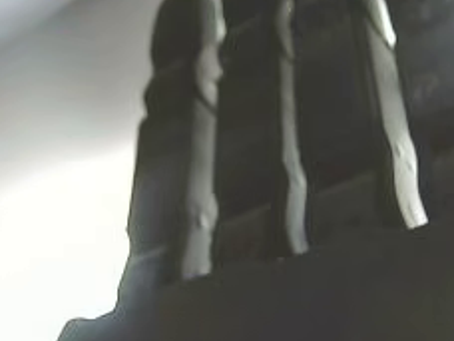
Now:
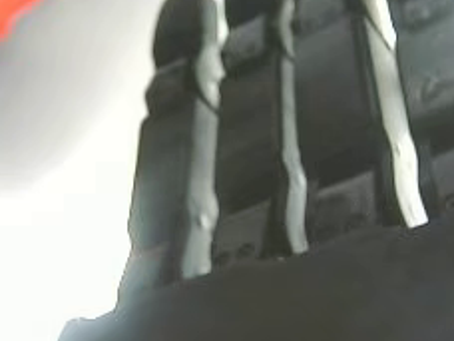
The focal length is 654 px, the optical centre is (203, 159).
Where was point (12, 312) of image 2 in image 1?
[98, 236]
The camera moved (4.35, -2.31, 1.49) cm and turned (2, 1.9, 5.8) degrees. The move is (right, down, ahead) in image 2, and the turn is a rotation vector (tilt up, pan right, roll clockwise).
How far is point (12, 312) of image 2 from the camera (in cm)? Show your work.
Match in image 1: (98, 236)
Lens distortion: small
With the camera's turn undone = (98, 236) rotated by (-2, -1.9, -5.8) degrees = (85, 271)
Parallax in x = 85 - 12 = 73 px
Pixels from centre = 85 - 203 = -118 px
Depth = (focal length * move right - pixels from centre * move ahead) / parallax = (654 * 4.35 - (-118) * 1.49) / 73 = (2844.9 - (-175.82)) / 73 = 3020.72 / 73 = 41.4 cm
